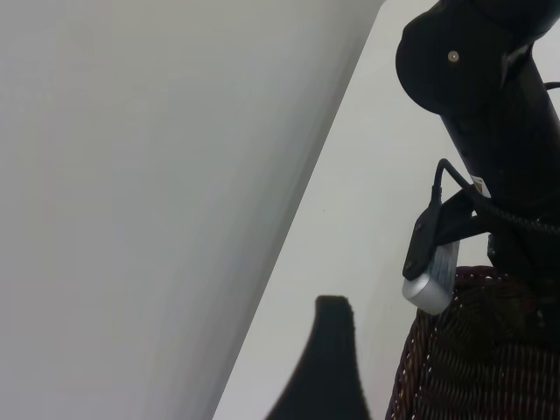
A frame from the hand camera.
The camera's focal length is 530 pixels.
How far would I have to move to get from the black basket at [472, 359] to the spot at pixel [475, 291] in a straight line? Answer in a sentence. The 3D distance between the black basket at [472, 359] and the spot at pixel [475, 291] comes to 0.071 metres.
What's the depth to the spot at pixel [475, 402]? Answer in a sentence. The spot at pixel [475, 402] is at a depth of 0.517 metres.
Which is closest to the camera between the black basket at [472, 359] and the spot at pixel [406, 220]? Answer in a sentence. Of the black basket at [472, 359] and the spot at pixel [406, 220], nearest the camera position is the black basket at [472, 359].
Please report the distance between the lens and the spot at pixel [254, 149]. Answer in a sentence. The distance from the camera to the spot at pixel [254, 149] is 0.751 metres.
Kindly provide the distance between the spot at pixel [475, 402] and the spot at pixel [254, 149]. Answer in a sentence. The vector from the spot at pixel [475, 402] to the spot at pixel [254, 149] has a length of 0.425 metres.
